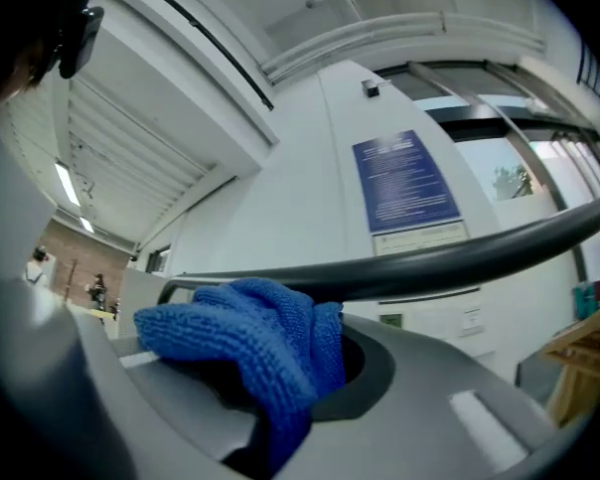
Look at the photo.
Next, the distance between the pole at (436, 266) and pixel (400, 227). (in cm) A straight line from the pole at (436, 266) to pixel (400, 227) would be 40.8 centimeters long.
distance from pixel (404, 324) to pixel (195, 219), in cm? The Euclidean distance from pixel (404, 324) to pixel (195, 219) measures 172.2 centimeters.
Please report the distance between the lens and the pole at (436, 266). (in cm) The camera is separated from the pole at (436, 266) by 6.7 centimeters.
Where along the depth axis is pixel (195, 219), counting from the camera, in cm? The distance between the lens and pixel (195, 219) is 133.1 centimeters.
